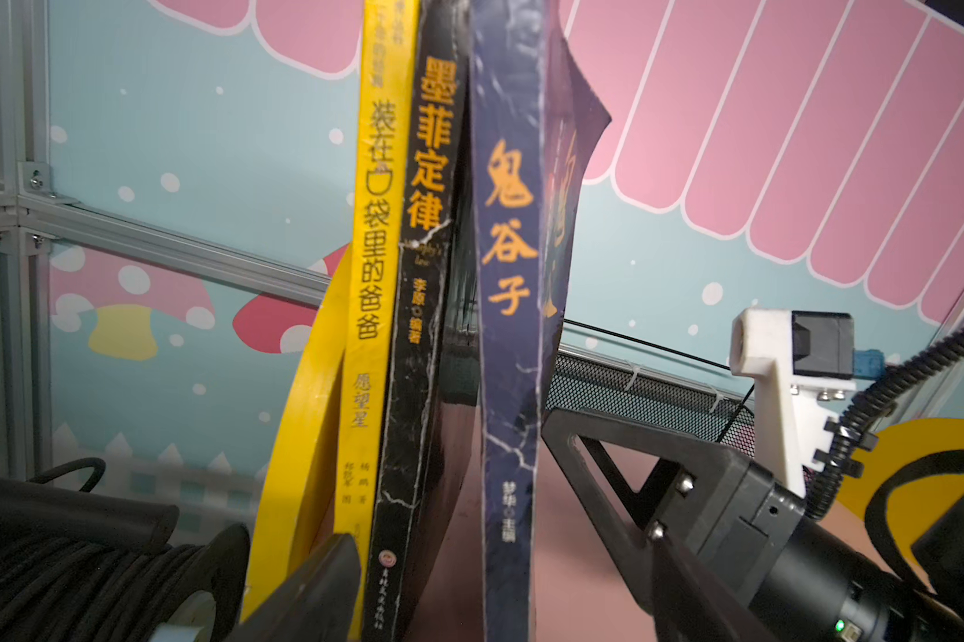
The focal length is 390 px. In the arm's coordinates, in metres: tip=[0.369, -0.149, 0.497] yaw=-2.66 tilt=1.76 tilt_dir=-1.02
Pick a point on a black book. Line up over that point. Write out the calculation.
Black book: pixel (425, 301)
Spot straight below the gripper: (499, 556)
Gap right in the image: about -0.037 m
Gap up in the image: about 0.033 m
Image right, in the arm's axes = (cos(yaw), sin(yaw)) = (cos(-2.66), sin(-2.66)) = (-0.886, -0.463)
Image up, in the arm's axes = (-sin(yaw), cos(yaw)) = (0.463, -0.886)
Move = gap right * image right + gap up * image up = -0.037 * (-0.886, -0.463) + 0.033 * (0.463, -0.886) = (0.048, -0.012) m
Target = tip + move = (0.369, -0.149) + (0.048, -0.012) = (0.417, -0.161) m
Distance to move = sqrt(0.048^2 + (-0.012)^2) = 0.049 m
Lined up before moving (within 0.02 m)? 0.049 >= 0.02, so no
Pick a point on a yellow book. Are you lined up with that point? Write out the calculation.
Yellow book: pixel (368, 270)
Spot straight below the gripper: (499, 556)
Gap right in the image: about -0.055 m
Gap up in the image: about 0.033 m
Image right, in the arm's axes = (cos(yaw), sin(yaw)) = (cos(-2.66), sin(-2.66)) = (-0.886, -0.463)
Image up, in the arm's axes = (-sin(yaw), cos(yaw)) = (0.463, -0.886)
Move = gap right * image right + gap up * image up = -0.055 * (-0.886, -0.463) + 0.033 * (0.463, -0.886) = (0.064, -0.004) m
Target = tip + move = (0.369, -0.149) + (0.064, -0.004) = (0.433, -0.153) m
Distance to move = sqrt(0.064^2 + (-0.004)^2) = 0.064 m
Lined up (within 0.02 m)? 0.064 >= 0.02, so no
